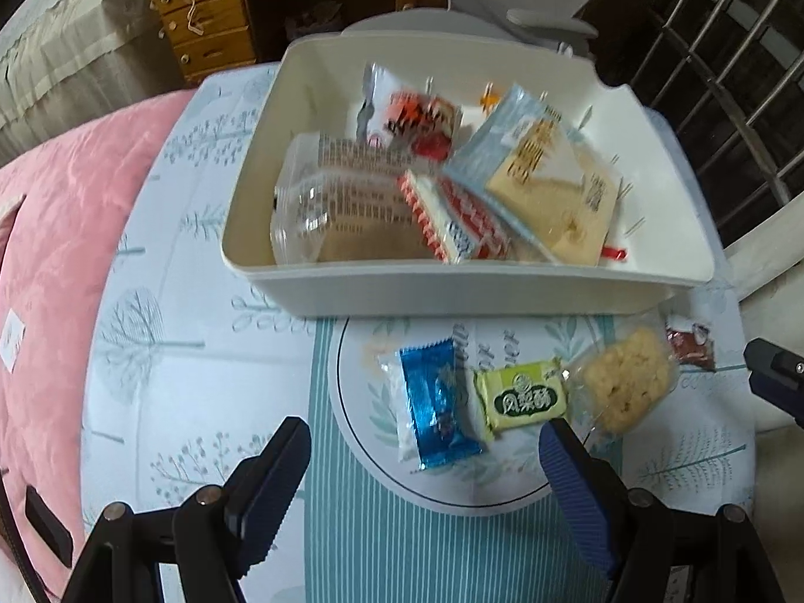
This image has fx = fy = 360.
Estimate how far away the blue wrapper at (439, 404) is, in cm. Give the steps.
True span: about 7.2 cm
Edges: (427, 345), (452, 462)
Span in pixels = sqrt((452 - 427)^2 + (462 - 345)^2) = 120 px
Distance from the camera = focal length * true span / span in pixels = 360 * 7.2 / 120 = 21.6 cm
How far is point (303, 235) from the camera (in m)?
0.17
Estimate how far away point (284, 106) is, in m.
0.22
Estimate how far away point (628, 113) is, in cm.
24.6
